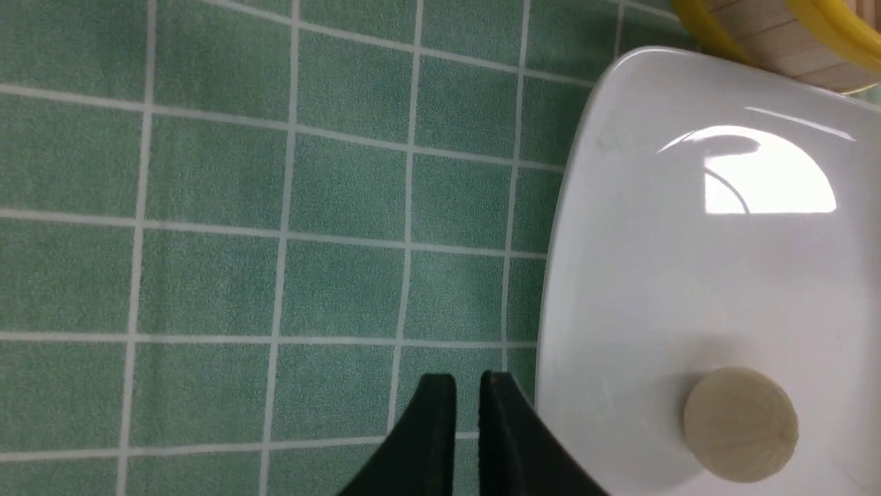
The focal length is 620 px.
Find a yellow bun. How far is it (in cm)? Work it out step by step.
Position in the image: (741, 421)
Opposite edges: (691, 449), (789, 400)
Size in the image = √((789 − 691)² + (449 − 400)²) = 110 px
True size ≈ 5.0 cm
Distance from the camera = focal length × true size ÷ size in the image = 620 × 5.0 ÷ 110 = 28.2 cm
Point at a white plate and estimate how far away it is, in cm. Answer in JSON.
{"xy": [696, 286], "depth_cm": 30.5}
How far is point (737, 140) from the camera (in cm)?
31.0
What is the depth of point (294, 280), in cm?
23.5
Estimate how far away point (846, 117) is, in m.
0.33
